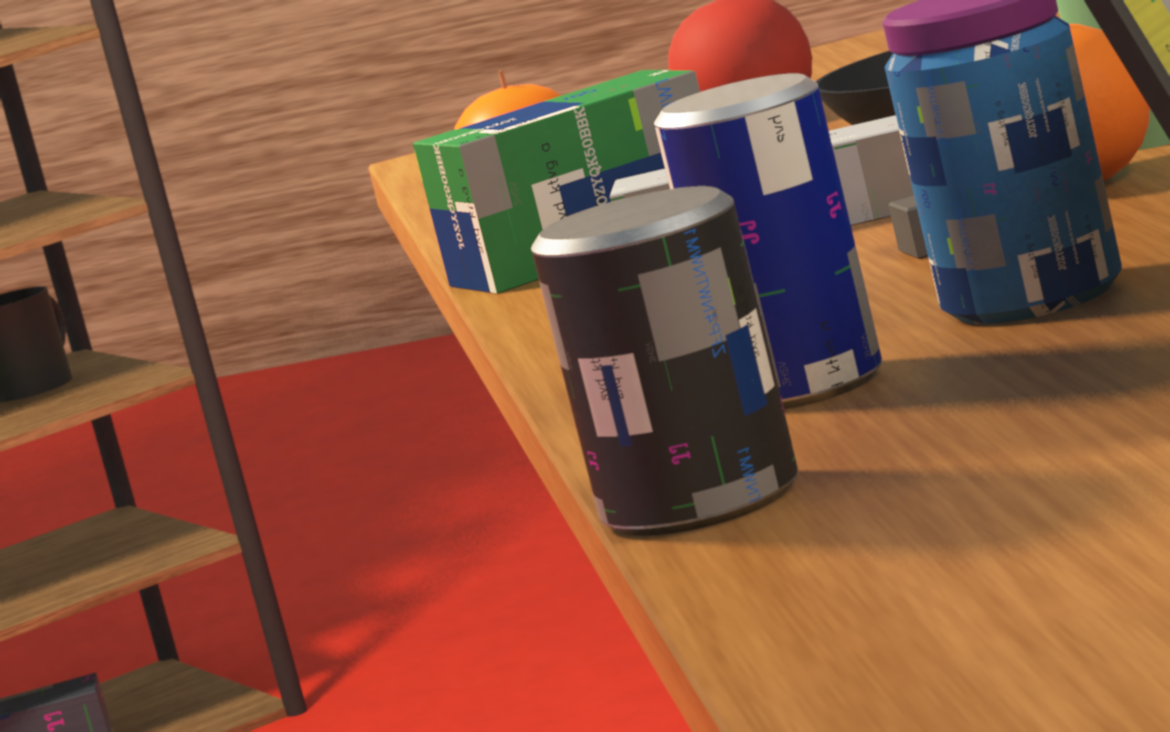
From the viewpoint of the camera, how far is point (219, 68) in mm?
4952

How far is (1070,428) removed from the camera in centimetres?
129.3

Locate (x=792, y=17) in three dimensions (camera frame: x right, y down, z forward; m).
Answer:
(0.120, -0.201, 2.106)

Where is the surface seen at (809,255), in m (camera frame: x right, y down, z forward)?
(0.087, -0.043, 1.413)

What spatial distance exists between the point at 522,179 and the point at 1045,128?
1.372 feet

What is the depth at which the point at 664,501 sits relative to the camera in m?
1.280

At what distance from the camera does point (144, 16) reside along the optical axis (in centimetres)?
496.1

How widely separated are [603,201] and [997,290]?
0.402 m

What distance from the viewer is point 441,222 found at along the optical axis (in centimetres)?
184.8

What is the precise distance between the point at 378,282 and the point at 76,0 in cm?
56.6

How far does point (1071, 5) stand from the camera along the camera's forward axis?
1760 millimetres

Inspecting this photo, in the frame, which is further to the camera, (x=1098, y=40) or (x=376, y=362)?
(x=376, y=362)

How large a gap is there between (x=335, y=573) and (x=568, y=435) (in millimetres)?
2393

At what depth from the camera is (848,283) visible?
4.676ft

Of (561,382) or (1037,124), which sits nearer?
(1037,124)

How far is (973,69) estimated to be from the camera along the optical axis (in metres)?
1.449

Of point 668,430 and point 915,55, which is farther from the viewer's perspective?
point 915,55
